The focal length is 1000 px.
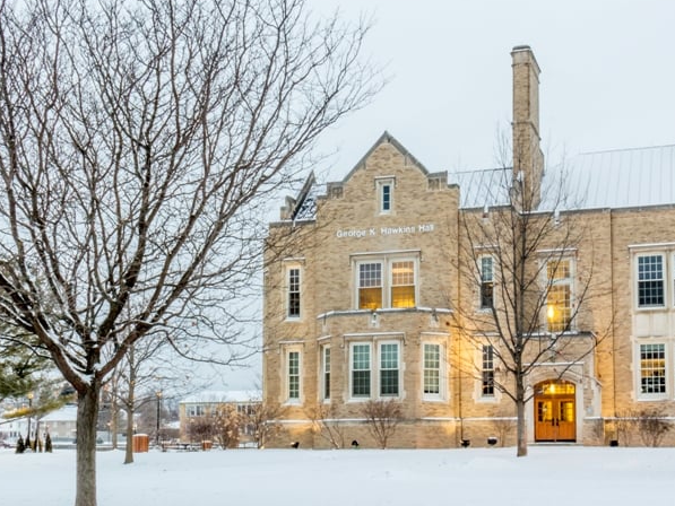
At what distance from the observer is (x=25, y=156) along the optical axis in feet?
43.5

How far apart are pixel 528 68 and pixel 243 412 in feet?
112

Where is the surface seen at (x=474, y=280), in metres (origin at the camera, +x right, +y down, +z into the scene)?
(4.61, 0.93, 33.61)

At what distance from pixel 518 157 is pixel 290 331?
11.3 metres

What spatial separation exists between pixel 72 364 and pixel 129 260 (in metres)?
1.70

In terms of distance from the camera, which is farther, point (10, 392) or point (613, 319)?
point (10, 392)

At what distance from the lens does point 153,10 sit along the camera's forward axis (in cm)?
1447

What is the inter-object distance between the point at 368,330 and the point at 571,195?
30.7 feet

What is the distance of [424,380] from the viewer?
117ft

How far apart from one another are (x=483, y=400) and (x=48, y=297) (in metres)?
24.7

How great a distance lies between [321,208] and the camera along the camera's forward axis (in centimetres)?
3833

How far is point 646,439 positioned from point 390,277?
35.9 ft

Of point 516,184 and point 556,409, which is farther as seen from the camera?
point 556,409

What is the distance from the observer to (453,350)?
36.9 meters

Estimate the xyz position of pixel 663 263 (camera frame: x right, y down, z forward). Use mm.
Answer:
(11697, 384, 35439)

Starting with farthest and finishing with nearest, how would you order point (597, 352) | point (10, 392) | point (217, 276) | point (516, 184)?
1. point (10, 392)
2. point (597, 352)
3. point (516, 184)
4. point (217, 276)

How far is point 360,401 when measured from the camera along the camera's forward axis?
3628cm

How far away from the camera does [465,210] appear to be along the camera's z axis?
37.4 m

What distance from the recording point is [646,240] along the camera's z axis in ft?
117

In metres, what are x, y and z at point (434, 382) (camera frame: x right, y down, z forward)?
(3.50, 4.66, 35.96)

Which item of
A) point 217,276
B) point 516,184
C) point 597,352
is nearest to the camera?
point 217,276

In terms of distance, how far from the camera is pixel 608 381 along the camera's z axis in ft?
116

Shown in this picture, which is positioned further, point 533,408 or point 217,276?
point 533,408
